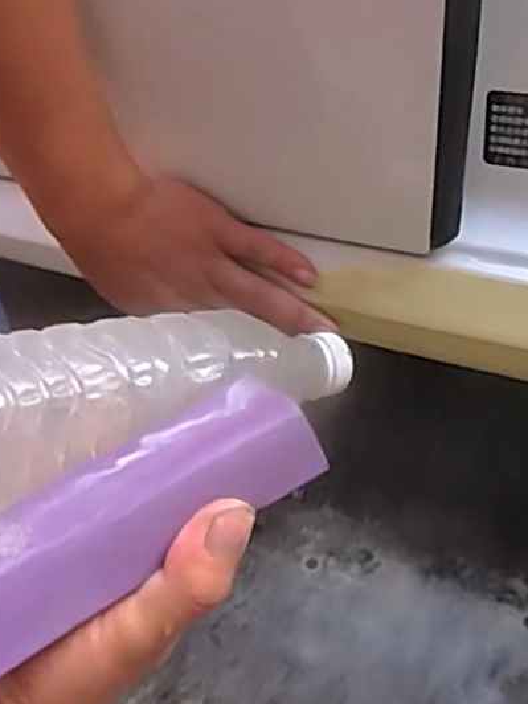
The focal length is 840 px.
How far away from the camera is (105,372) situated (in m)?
0.338

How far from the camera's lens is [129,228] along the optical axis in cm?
45.8

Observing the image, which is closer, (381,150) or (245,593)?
(381,150)

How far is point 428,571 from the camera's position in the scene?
651mm

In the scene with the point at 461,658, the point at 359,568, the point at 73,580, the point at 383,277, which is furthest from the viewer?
the point at 359,568

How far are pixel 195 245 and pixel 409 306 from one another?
12.7 cm

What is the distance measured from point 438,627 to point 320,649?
0.084 meters

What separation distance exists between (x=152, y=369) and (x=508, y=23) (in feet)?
1.274

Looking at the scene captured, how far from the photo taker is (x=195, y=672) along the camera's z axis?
0.608 m

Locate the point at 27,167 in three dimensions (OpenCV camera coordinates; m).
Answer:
(-0.118, -0.092, 0.410)

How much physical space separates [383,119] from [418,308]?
0.366ft

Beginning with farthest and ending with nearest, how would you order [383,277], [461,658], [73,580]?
[461,658] > [383,277] > [73,580]

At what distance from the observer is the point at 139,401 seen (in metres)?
0.343

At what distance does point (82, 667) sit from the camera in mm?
283

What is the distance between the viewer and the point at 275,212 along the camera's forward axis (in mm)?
481

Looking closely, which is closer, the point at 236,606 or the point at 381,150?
the point at 381,150

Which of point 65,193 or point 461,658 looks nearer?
point 65,193

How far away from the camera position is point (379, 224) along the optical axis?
18.33 inches

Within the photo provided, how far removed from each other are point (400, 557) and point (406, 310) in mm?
263

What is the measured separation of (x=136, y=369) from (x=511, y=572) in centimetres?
40.9

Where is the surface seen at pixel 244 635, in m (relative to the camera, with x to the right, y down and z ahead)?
(-0.014, 0.200, 0.626)

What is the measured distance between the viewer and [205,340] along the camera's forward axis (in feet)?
1.229

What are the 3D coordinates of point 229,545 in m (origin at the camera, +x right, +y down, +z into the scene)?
(-0.011, 0.062, 0.279)
